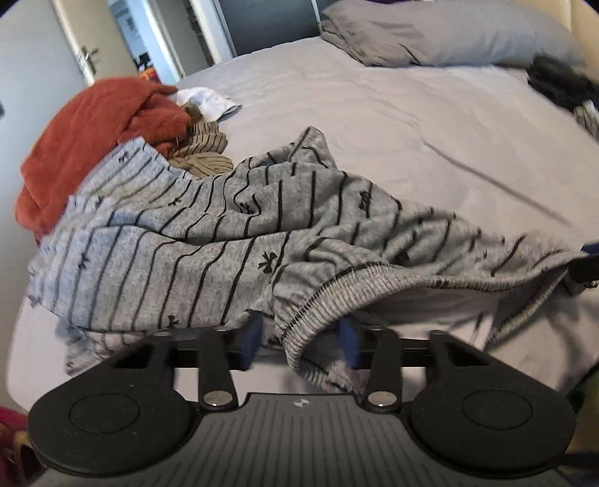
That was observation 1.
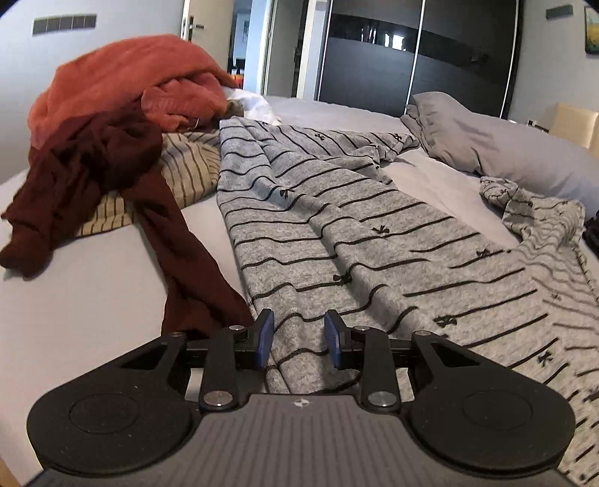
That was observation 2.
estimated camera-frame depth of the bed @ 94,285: 173 mm
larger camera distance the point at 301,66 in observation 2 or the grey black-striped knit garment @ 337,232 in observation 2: the point at 301,66 in observation 2
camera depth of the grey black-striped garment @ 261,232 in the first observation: 225 mm
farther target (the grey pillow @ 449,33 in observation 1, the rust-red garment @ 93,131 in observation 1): the grey pillow
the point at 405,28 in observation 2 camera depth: 1684 mm
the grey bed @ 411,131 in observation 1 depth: 379 mm
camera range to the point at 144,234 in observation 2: 229 mm
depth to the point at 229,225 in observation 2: 246 mm
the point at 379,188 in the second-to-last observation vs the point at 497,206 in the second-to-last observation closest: the point at 379,188 in the second-to-last observation
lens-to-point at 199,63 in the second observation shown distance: 399 mm
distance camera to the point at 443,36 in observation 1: 542 mm
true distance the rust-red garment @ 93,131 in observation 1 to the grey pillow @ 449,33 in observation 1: 901 mm
